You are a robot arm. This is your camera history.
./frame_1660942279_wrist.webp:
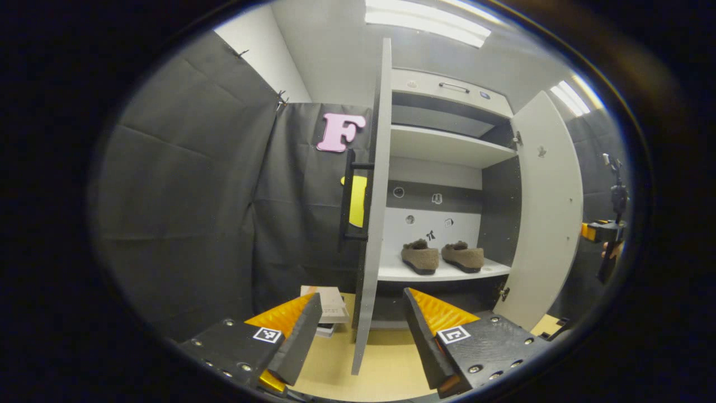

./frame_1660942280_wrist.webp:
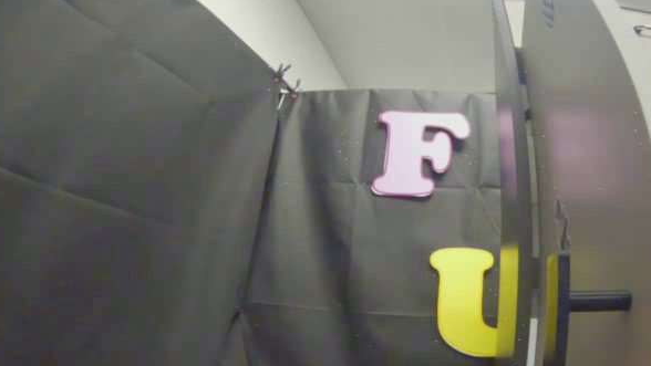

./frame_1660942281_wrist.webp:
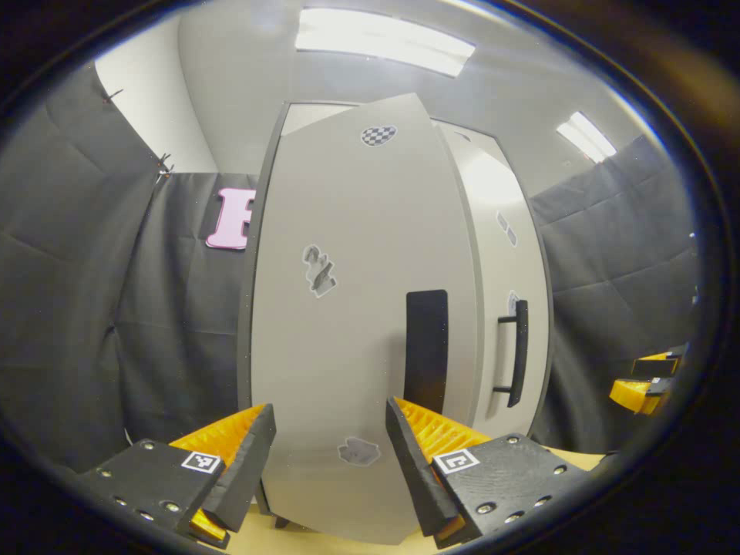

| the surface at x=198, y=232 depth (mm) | 886 |
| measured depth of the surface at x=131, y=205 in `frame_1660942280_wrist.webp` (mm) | 716 |
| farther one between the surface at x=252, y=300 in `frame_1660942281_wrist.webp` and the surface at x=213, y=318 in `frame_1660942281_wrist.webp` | surface at x=213, y=318 in `frame_1660942281_wrist.webp` |
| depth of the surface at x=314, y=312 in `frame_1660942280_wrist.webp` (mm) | 951 |
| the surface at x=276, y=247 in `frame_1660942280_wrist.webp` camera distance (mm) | 1071 |
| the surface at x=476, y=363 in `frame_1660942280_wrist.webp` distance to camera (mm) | 776 |
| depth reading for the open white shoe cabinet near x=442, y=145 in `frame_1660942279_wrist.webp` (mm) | 554 |
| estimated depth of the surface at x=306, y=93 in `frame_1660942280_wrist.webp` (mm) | 1377 |
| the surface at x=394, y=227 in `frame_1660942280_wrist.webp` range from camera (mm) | 1034 |
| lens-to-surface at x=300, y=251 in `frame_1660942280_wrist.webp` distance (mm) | 1050 |
